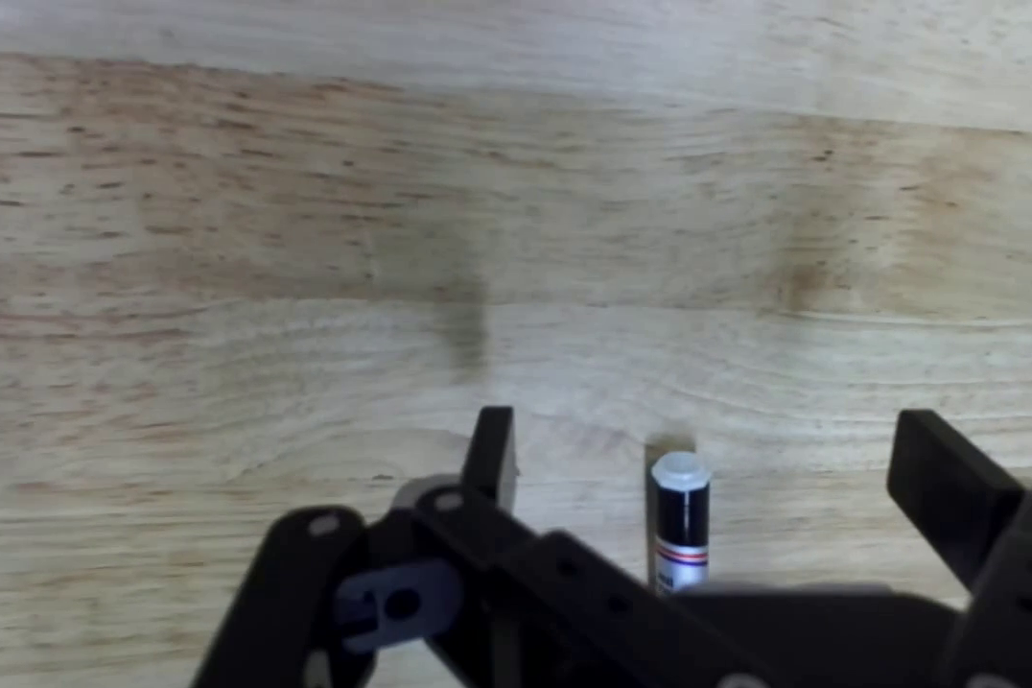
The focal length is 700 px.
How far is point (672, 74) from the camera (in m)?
0.17
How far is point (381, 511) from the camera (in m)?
0.20
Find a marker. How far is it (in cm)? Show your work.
Position in the image: (680, 473)
Edges: (656, 522), (707, 522)
Span in the image = 707 - 656 = 51 px
True span ≈ 1.4 cm
Depth = focal length × true span / span in the image = 700 × 1.4 / 51 = 19.2 cm
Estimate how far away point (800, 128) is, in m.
0.18
